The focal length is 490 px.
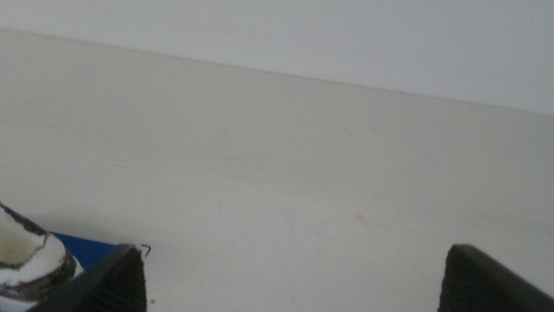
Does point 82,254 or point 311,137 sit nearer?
point 82,254

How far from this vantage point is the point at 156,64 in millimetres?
649

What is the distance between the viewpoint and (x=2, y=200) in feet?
1.451

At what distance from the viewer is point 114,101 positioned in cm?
57.4

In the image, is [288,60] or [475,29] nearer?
[475,29]

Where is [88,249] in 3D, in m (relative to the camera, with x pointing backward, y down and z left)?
(-0.397, 0.075, 0.152)

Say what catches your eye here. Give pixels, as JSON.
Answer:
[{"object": "mat", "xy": [84, 258]}]

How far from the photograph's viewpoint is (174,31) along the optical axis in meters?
0.611

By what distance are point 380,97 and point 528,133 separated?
162mm

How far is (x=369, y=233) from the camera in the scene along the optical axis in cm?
42.3

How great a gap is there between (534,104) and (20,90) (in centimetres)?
60.7

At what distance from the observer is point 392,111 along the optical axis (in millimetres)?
575

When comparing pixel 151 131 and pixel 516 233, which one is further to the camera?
pixel 151 131

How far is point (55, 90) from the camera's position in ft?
1.944

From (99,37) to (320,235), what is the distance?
0.407m

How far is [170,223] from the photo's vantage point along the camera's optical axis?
42.3 centimetres

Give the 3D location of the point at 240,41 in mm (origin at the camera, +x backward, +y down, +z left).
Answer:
(-603, -141, 45)

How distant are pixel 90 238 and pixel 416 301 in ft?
0.864
